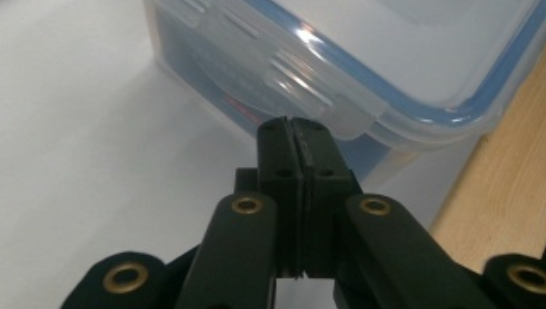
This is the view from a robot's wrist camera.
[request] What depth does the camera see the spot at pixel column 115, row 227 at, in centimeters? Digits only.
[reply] 12.8
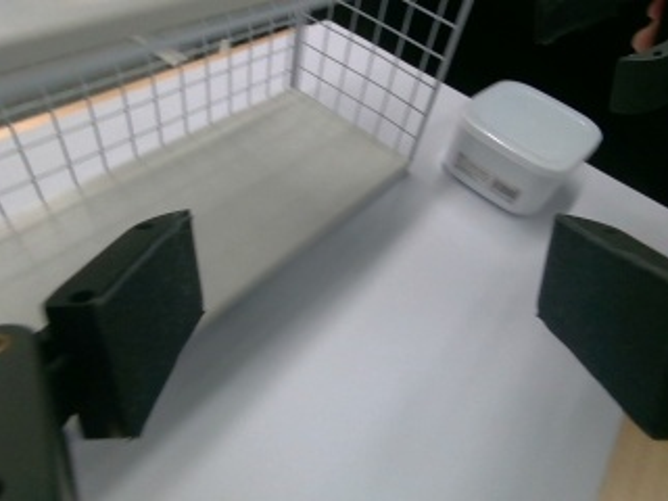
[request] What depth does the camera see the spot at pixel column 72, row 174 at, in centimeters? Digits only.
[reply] 33.2
